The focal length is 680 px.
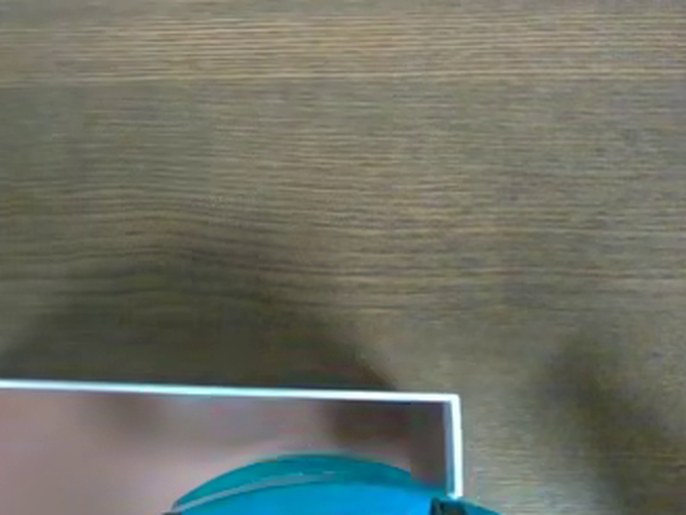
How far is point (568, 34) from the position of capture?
12.82 inches

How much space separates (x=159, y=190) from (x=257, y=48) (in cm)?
8.1

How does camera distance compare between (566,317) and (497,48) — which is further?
(497,48)

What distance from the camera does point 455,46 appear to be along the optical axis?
1.056 ft

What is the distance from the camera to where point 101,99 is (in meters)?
0.310

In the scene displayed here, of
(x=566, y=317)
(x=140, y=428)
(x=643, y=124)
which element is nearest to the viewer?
(x=140, y=428)

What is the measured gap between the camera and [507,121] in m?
0.315

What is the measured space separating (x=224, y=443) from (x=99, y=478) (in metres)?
0.055

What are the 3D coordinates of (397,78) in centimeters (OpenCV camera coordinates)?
(2.3, -8.1, 31.7)

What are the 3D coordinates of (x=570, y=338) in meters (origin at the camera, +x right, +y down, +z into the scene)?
(0.095, 0.035, 0.295)

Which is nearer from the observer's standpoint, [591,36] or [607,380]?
[607,380]

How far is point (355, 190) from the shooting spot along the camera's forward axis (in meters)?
0.305

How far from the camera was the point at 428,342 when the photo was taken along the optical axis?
0.958 ft

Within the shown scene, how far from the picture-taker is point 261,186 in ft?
0.994

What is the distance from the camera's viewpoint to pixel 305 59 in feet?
1.041

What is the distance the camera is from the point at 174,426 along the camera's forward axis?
278 mm

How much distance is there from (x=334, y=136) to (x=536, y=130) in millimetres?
90

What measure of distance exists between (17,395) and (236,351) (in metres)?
0.097

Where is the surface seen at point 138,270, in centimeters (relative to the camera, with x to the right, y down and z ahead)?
(-9.1, 0.6, 29.2)

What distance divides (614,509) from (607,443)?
27 mm

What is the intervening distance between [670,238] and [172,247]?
0.708 ft

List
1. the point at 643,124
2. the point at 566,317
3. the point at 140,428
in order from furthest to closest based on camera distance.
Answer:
the point at 643,124, the point at 566,317, the point at 140,428
